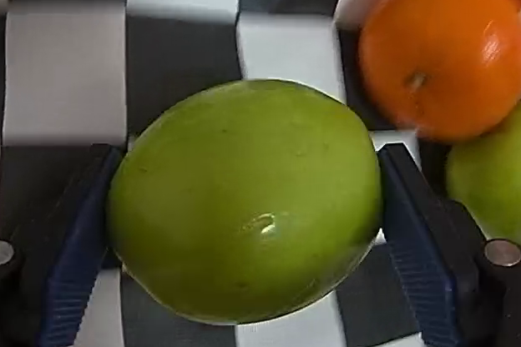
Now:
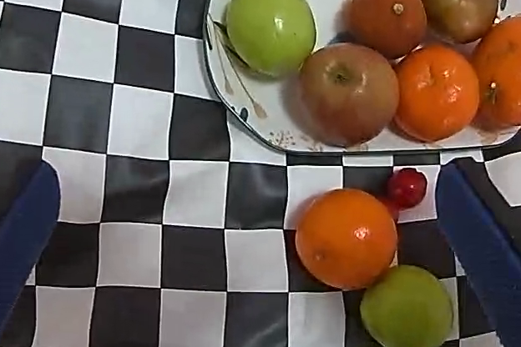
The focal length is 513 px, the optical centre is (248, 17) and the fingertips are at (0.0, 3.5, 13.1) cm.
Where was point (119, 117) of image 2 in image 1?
out of view
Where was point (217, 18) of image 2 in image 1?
out of view
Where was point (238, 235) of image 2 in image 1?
[262, 36]
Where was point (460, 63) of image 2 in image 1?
out of view
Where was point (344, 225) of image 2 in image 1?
[469, 24]
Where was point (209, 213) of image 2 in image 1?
out of view
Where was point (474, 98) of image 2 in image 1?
out of view
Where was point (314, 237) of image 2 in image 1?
[409, 42]
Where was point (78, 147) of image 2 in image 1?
out of view
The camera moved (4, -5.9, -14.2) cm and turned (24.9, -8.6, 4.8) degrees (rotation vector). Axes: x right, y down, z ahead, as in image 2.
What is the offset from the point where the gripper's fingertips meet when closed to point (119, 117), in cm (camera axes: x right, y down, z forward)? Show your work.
Match in image 1: out of view, so can't triangulate
Estimated depth ≈ 30.0 cm
Right of the camera ≈ -7.8 cm
Down from the camera ≈ 6.1 cm
From the fingertips = (right, down, depth) - fingertips = (-7.8, 6.1, 30.0) - (0.0, 3.5, 13.1) = (-7.8, 2.6, 16.9) cm
Would closing now pinch that exact spot? no
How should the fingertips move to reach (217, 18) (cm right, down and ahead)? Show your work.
Match in image 1: out of view, so can't triangulate
Estimated depth ≈ 33.9 cm
Right of the camera = (x - centre x) × depth / focal length = (217 - 248) × 33.9 / 513 = -2.0 cm
Down from the camera = (y - centre y) × depth / focal length = (18 - 17) × 33.9 / 513 = 0.1 cm
From the fingertips = (right, down, depth) - fingertips = (-2.0, 0.1, 33.9) - (0.0, 3.5, 13.1) = (-2.0, -3.4, 20.8) cm
Would closing now pinch that exact spot? no
